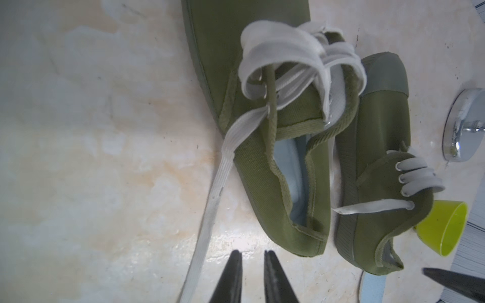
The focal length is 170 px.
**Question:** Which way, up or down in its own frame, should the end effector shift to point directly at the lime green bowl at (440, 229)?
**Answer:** down

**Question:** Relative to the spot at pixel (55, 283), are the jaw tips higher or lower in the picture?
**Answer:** higher

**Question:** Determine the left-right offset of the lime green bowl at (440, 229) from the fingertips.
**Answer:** 36.5 centimetres to the right

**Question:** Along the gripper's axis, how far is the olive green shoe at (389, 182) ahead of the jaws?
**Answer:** 8.0 centimetres

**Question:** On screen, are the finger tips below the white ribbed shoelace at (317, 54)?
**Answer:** yes

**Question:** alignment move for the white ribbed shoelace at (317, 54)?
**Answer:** 3.6 centimetres to the right, 9.3 centimetres up

